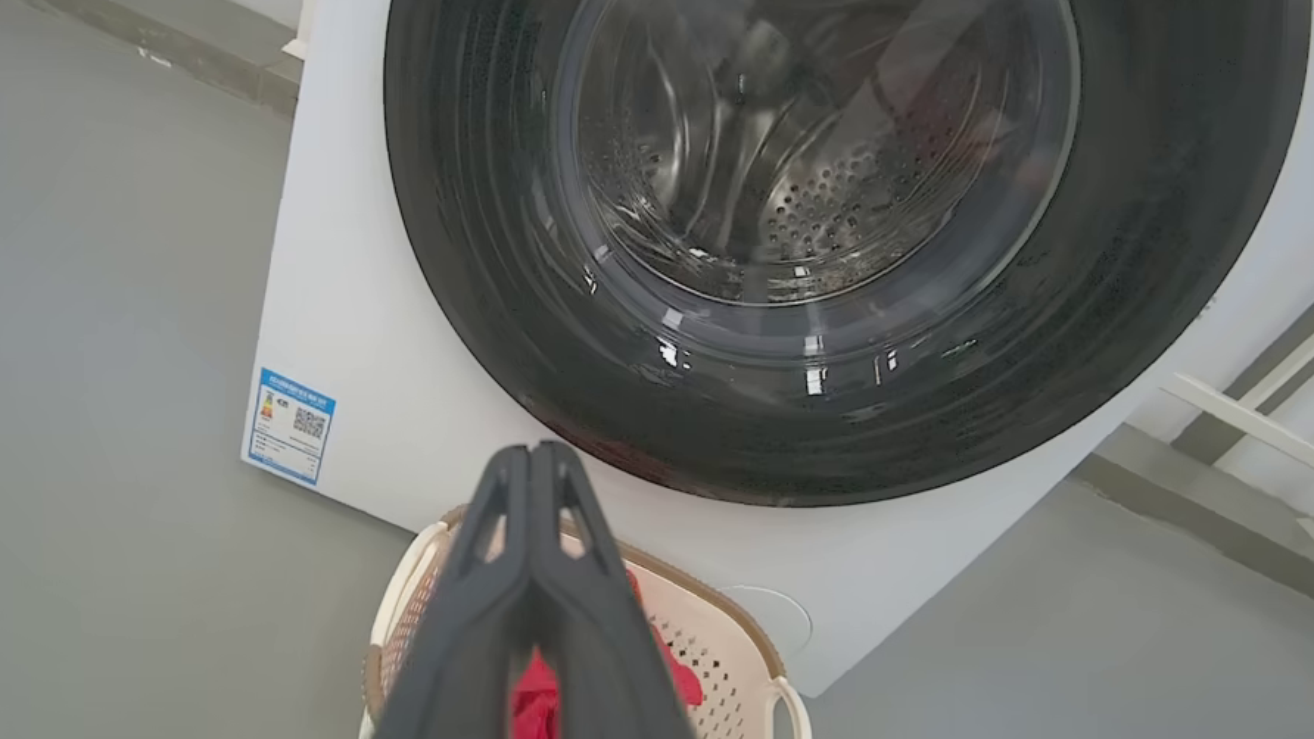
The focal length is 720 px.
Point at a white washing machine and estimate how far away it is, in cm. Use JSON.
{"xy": [807, 106], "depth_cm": 41.4}
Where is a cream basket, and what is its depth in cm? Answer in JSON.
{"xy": [715, 641], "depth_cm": 52.8}
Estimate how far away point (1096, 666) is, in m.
0.856
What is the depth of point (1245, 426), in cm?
117.7
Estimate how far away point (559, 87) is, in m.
0.412
